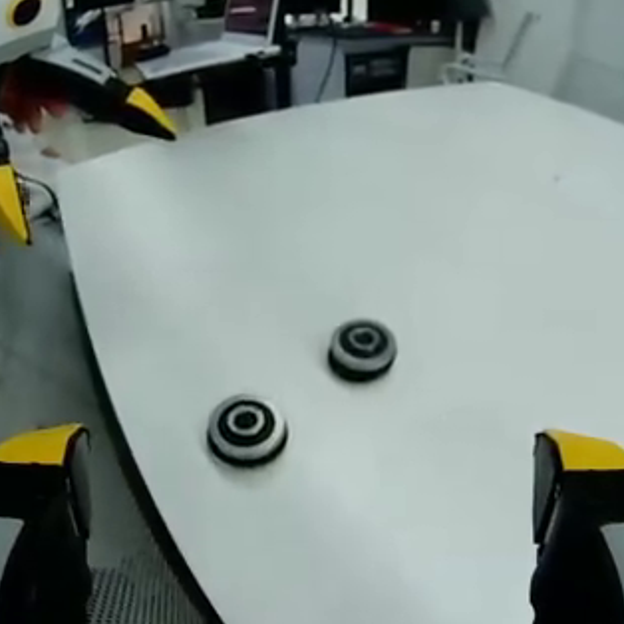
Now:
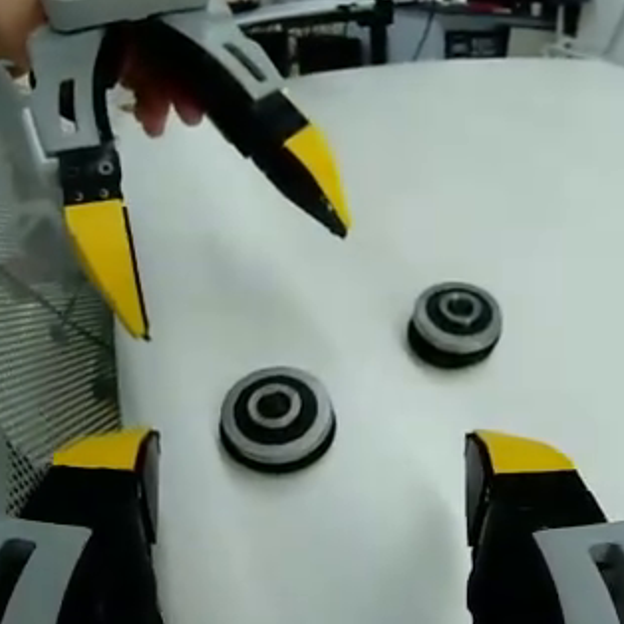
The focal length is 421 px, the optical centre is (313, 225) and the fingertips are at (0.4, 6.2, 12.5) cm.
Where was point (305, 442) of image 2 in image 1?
[269, 443]
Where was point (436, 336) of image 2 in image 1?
[347, 360]
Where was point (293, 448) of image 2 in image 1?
[261, 447]
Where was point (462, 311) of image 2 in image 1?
[365, 341]
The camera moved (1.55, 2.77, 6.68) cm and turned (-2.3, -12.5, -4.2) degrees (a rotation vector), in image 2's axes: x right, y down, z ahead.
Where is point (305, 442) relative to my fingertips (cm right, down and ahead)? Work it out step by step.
Same point in image 1: (269, 443)
Lens distortion: too large to triangulate
Estimated depth ~ 13.2 cm
Right of the camera ~ -0.3 cm
Down from the camera ~ 7.5 cm
Offset = (right, down, depth) - fingertips = (-0.3, 7.5, 13.2) - (0.4, 6.2, 12.5) = (-0.7, 1.3, 0.7) cm
Between the fingers? maybe
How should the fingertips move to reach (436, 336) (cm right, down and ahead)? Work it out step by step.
Same point in image 1: (347, 360)
Lens distortion: too large to triangulate
Estimated depth ~ 17.0 cm
Right of the camera ~ 5.3 cm
Down from the camera ~ 4.8 cm
Offset = (right, down, depth) - fingertips = (5.3, 4.8, 17.0) - (0.4, 6.2, 12.5) = (4.9, -1.4, 4.5) cm
Between the fingers? no
